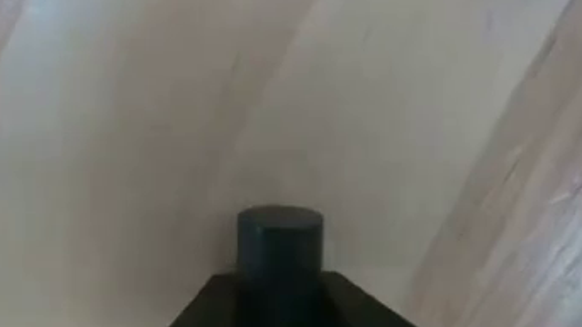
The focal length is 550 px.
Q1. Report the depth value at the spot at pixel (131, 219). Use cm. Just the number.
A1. 10.8

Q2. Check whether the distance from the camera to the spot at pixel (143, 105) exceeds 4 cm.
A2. yes

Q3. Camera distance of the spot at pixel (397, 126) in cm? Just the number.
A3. 12.0

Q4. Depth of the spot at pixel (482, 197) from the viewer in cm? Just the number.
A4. 12.9

